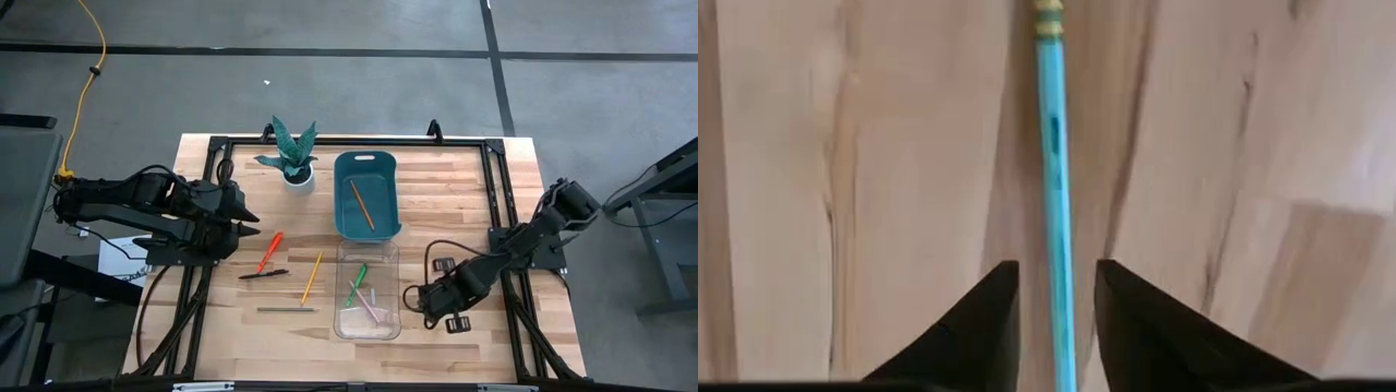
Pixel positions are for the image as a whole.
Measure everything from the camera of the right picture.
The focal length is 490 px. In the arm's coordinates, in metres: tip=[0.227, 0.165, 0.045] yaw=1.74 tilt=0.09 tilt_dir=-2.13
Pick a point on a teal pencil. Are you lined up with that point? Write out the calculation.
Teal pencil: pixel (1051, 164)
Going straight down, the gripper lands at: (1060, 204)
Offset right in the image ≈ -0.003 m
Offset up in the image ≈ 0.014 m
Image right, in the arm's axes = (cos(yaw), sin(yaw)) = (cos(1.74), sin(1.74)) = (-0.168, 0.986)
Image up, in the arm's axes = (-sin(yaw), cos(yaw)) = (-0.986, -0.168)
Move = offset right × image right + offset up × image up = -0.003 × (-0.168, 0.986) + 0.014 × (-0.986, -0.168) = (-0.013, -0.005) m
New position = tip + move = (0.227, 0.165) + (-0.013, -0.005) = (0.214, 0.160) m
Length of the move = √((-0.013)² + (-0.005)²) = 0.014 m
Lined up (within 0.02 m)? 0.014 < 0.02, so yes
